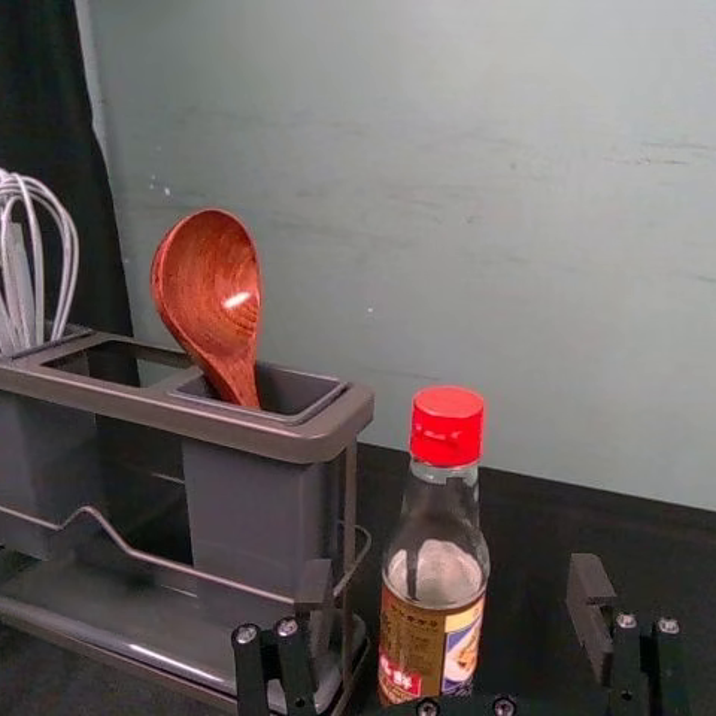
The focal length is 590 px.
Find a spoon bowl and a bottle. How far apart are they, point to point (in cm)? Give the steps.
Spoon bowl: pixel (205, 275), depth ≈ 25.9 cm
Bottle: pixel (436, 566), depth ≈ 23.6 cm
Difference across the image ≈ 15.7 cm
Depth difference = 25.9 - 23.6 = 2.3 cm
Total distance = √(difference across the image² + depth difference²) = √(15.7² + 2.3²) = 15.9 cm
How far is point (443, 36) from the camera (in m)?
0.691
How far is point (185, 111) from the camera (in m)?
0.813
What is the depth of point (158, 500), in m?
0.455
